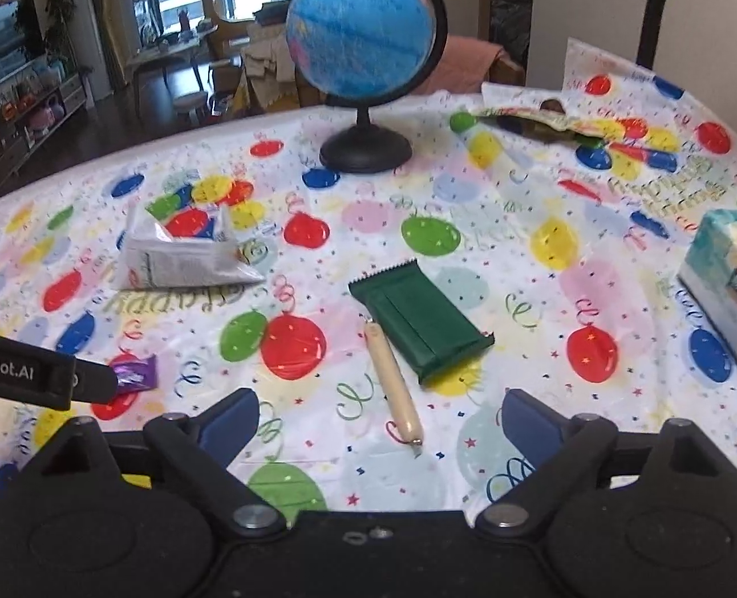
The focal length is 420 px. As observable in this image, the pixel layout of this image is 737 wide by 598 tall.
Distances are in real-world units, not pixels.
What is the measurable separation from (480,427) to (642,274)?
17.0 centimetres

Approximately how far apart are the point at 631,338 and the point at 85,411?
0.358m

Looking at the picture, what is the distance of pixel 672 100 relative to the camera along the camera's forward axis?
1.243ft

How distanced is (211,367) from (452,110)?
15.83 inches

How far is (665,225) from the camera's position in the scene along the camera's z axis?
320 millimetres

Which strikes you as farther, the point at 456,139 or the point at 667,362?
the point at 456,139

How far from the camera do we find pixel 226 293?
302 mm

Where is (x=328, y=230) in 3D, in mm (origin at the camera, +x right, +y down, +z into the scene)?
(-33, -56, 345)

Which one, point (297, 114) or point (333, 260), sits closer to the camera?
point (333, 260)

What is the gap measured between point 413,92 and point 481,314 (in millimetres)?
653

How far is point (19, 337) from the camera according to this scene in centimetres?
27.9

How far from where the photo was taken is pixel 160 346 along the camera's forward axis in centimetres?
26.8

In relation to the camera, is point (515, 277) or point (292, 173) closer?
point (515, 277)

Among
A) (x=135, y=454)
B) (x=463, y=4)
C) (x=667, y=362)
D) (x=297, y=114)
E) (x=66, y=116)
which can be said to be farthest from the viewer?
(x=66, y=116)

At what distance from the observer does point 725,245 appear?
215 mm

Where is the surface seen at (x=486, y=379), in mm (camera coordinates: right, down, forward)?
(67, 47, 235)

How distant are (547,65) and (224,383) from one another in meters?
1.074

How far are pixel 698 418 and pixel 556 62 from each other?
975 mm

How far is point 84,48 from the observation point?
3118 millimetres

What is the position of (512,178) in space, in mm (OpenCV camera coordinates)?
(128, -107, 355)

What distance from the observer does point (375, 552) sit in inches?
1.97

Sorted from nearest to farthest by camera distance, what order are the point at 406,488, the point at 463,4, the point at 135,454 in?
1. the point at 135,454
2. the point at 406,488
3. the point at 463,4

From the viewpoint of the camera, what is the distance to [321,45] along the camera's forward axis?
0.306 meters
